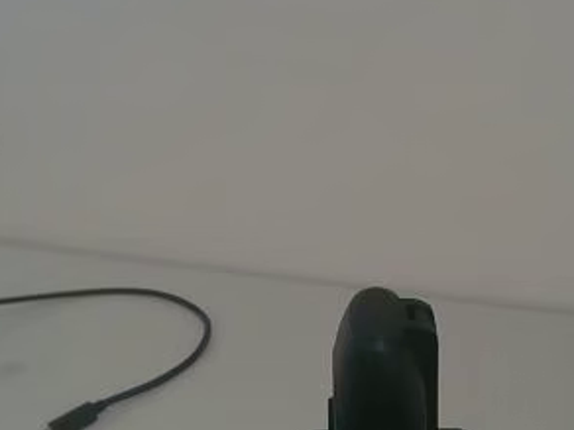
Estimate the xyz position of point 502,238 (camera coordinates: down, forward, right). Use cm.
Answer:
(2.2, 69.6, 19.7)

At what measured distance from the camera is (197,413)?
20.84 inches

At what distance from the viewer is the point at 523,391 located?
1.794 feet

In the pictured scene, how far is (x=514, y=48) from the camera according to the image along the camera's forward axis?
0.638m

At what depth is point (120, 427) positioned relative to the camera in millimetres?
517

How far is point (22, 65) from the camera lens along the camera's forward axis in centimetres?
77.7

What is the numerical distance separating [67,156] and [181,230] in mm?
134

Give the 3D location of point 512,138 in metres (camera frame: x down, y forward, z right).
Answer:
(-0.066, 0.663, 0.194)

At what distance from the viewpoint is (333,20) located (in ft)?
2.212

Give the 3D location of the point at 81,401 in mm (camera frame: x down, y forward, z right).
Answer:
(132, 547, -144)

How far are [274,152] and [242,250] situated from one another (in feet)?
0.360

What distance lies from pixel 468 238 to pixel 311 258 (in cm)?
15.5

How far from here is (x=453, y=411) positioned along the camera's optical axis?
525 mm

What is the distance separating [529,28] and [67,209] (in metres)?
0.486

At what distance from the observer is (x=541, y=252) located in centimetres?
68.9

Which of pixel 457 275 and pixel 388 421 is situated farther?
pixel 457 275

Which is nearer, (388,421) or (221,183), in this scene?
(388,421)

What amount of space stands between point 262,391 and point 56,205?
37.7 cm

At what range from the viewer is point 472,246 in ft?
2.318

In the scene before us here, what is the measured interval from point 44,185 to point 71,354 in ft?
0.884

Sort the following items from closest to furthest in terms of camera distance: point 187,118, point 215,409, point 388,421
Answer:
1. point 388,421
2. point 215,409
3. point 187,118

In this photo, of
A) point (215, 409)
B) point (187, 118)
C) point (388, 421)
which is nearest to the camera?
point (388, 421)
